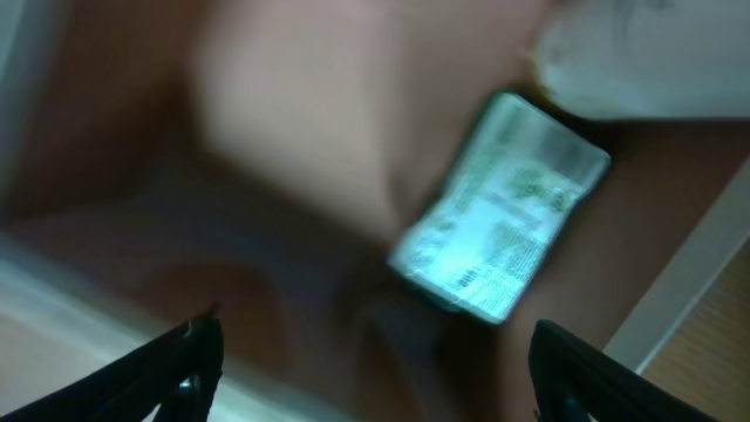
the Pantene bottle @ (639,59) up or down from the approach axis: Up.
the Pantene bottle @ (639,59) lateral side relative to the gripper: Right.
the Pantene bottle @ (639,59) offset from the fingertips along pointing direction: 3 centimeters.
